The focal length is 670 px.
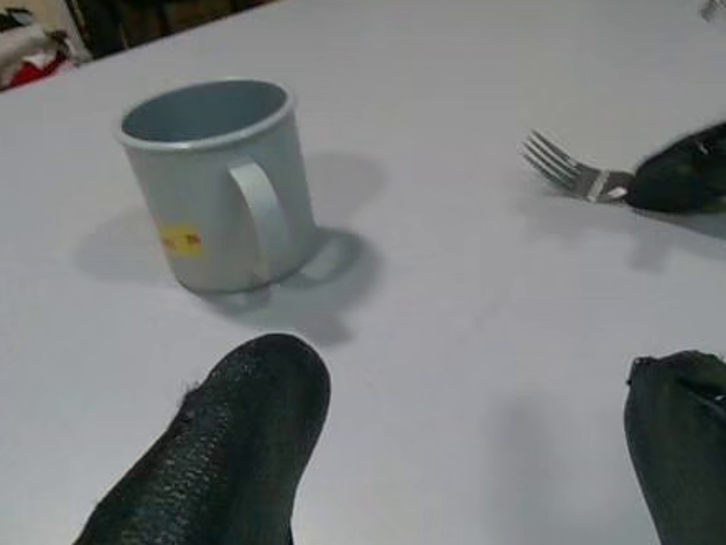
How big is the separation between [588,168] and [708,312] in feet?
0.425

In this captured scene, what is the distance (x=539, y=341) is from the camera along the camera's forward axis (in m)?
0.276

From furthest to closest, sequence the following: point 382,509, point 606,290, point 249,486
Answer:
point 606,290 → point 382,509 → point 249,486

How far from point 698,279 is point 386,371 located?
0.493ft

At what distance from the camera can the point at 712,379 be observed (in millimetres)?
75

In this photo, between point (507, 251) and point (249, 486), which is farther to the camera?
point (507, 251)

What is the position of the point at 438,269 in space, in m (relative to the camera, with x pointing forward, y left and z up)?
(0.329, -0.038, 0.001)

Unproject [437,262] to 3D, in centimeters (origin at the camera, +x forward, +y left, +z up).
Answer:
(33.4, -3.7, 0.4)

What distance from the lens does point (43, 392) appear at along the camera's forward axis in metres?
0.292

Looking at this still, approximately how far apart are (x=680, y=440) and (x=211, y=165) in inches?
9.39

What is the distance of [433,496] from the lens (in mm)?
220

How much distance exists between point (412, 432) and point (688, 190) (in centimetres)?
19.3

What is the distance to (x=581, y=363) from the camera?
0.861ft

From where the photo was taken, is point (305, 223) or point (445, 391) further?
point (305, 223)

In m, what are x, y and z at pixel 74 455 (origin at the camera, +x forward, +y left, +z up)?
(0.259, 0.110, -0.070)

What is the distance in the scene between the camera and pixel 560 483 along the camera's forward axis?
0.217 metres

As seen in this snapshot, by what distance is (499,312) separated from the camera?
29.6 centimetres

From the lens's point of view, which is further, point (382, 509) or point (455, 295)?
point (455, 295)

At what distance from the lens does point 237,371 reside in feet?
0.264

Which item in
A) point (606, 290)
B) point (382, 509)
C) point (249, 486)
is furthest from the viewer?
point (606, 290)

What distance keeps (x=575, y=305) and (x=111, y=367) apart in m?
0.207

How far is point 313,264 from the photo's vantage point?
1.135 ft
